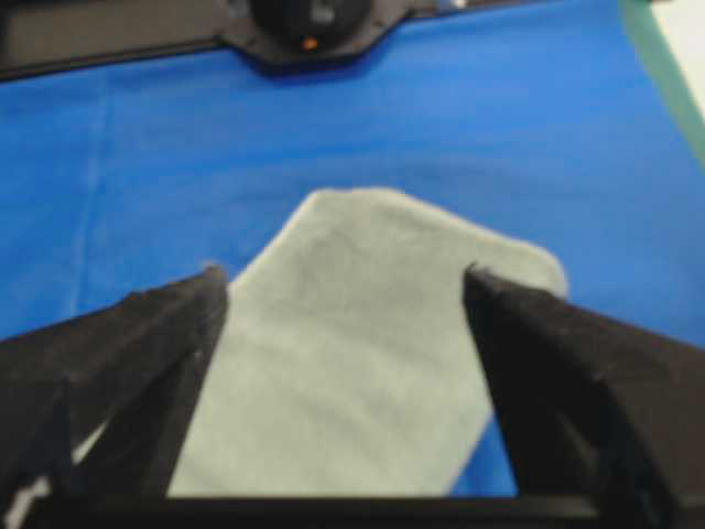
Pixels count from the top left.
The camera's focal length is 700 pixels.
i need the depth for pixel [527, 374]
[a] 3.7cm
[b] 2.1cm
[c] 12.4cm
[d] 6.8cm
c
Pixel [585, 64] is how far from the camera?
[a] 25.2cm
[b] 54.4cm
b
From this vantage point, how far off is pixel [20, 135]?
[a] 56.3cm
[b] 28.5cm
a
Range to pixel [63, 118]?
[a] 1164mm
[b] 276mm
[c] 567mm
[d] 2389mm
c
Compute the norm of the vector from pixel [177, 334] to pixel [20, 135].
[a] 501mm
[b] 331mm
a
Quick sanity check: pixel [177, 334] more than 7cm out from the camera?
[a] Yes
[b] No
a
